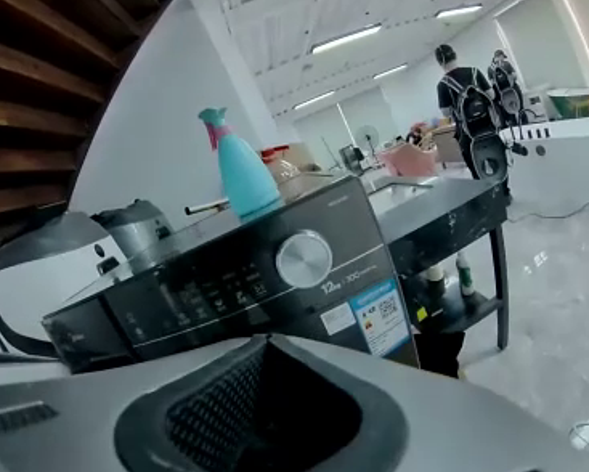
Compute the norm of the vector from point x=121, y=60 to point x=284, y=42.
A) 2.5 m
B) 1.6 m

A

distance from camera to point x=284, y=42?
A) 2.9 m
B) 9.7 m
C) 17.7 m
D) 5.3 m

A

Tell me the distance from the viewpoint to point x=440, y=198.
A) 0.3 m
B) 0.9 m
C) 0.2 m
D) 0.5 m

B

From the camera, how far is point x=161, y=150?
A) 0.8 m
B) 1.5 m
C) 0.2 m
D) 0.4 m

B

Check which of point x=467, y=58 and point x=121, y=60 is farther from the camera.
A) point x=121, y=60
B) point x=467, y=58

B

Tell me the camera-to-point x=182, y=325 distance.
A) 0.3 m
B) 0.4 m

A

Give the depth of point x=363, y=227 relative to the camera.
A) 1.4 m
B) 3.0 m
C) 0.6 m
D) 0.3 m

D

